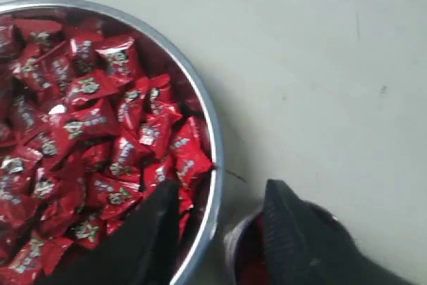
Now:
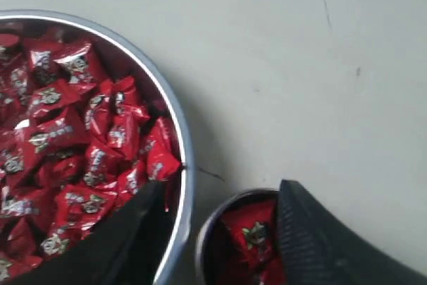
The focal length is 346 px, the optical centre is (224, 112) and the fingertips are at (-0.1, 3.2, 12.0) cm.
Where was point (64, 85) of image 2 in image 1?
[102, 75]
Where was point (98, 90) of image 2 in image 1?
[134, 85]
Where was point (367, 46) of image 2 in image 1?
[394, 65]
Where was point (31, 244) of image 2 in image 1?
[62, 227]
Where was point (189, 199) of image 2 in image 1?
[217, 198]
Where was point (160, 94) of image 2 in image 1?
[194, 92]
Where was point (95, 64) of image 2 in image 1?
[134, 59]
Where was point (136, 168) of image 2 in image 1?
[165, 163]
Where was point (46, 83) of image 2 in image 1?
[83, 72]
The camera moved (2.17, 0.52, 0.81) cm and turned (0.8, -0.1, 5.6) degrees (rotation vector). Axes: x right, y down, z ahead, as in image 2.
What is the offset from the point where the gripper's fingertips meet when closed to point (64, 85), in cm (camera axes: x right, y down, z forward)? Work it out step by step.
In image 1: (102, 75)
Lens distortion: small
Corrected for the turn = (102, 75) rotated by (-0.8, 0.1, -5.6) degrees = (100, 92)
Parallax in x = 100 - 64 = 36 px
Pixels from centre = 100 - 224 = -124 px
Depth = (focal length * move right - pixels from centre * move ahead) / parallax = (346 * 2.17 - (-124) * 0.81) / 36 = (750.82 - (-100.44)) / 36 = 851.26 / 36 = 23.6 cm
Right of the camera = (x - centre x) * depth / focal length = (64 - 224) * 23.6 / 346 = -10.9 cm
Down from the camera = (y - centre y) * depth / focal length = (85 - 112) * 23.6 / 346 = -1.8 cm
Offset = (right, down, depth) - fingertips = (-10.9, -1.8, 23.6) - (-0.1, 3.2, 12.0) = (-10.8, -5.0, 11.6) cm
Between the fingers? no
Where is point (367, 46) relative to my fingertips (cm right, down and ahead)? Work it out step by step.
In image 1: (394, 65)
Lens distortion: small
Corrected for the turn = (394, 65) rotated by (-0.8, 0.1, -5.6) degrees = (389, 54)
Parallax in x = 389 - 367 = 22 px
Pixels from centre = 389 - 224 = 165 px
Depth = (focal length * move right - pixels from centre * move ahead) / parallax = (346 * 2.17 - 165 * 0.81) / 22 = (750.82 - 133.65) / 22 = 617.17 / 22 = 28.1 cm
Right of the camera = (x - centre x) * depth / focal length = (367 - 224) * 28.1 / 346 = 11.6 cm
Down from the camera = (y - centre y) * depth / focal length = (46 - 112) * 28.1 / 346 = -5.4 cm
Offset = (right, down, depth) - fingertips = (11.6, -5.4, 28.1) - (-0.1, 3.2, 12.0) = (11.7, -8.6, 16.1) cm
Between the fingers? no
